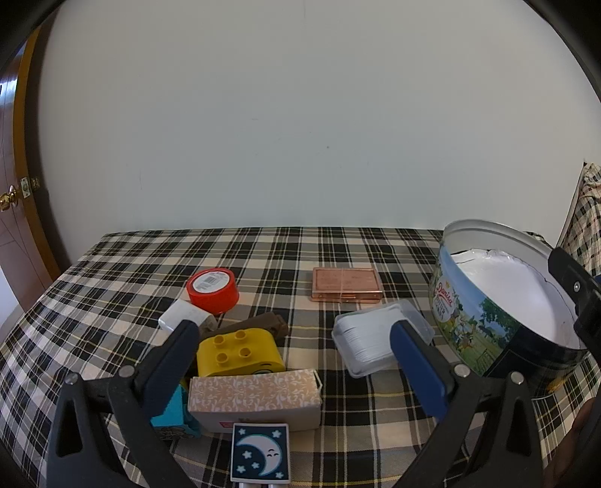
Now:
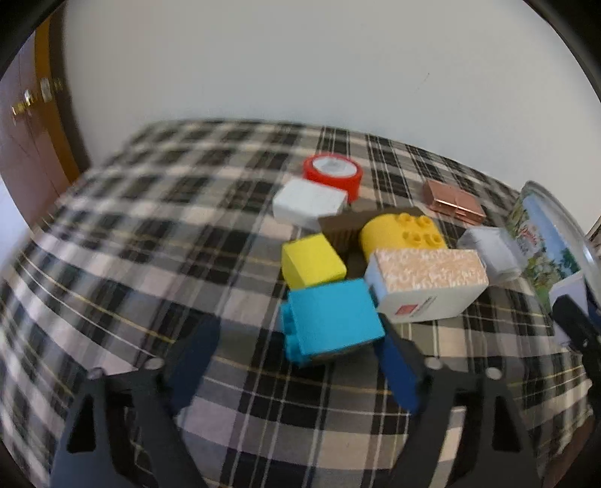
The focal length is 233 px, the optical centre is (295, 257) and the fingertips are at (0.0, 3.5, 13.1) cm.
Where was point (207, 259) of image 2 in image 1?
[119, 362]
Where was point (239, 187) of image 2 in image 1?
[148, 304]
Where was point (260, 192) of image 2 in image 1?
[160, 309]
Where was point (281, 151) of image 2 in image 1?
[191, 264]
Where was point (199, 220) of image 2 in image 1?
[118, 332]
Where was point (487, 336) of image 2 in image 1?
[352, 430]
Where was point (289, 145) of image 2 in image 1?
[201, 256]
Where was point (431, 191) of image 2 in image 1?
[313, 283]
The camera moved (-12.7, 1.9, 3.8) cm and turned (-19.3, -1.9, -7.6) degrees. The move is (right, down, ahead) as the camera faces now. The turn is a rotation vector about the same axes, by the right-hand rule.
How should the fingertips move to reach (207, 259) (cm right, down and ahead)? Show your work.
Same point in image 1: (119, 362)
Lens distortion: too large to triangulate
Depth by eye: about 17.3 cm
Right of the camera: about -6.9 cm
Down from the camera: about 0.2 cm
Offset = (right, down, depth) - fingertips = (-6.9, 0.2, 17.3) - (0.0, 3.5, 13.1) = (-6.9, -3.3, 4.2) cm
Between the fingers? no
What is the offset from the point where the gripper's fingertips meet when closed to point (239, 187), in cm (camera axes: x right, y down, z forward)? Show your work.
Same point in image 1: (148, 304)
Lens distortion: too large to triangulate
Depth by eye: about 23.3 cm
Right of the camera: about -5.9 cm
Down from the camera: about -7.5 cm
Offset = (right, down, depth) - fingertips = (-5.9, -7.5, 23.3) - (0.0, 3.5, 13.1) = (-5.9, -11.0, 10.2) cm
Between the fingers? no
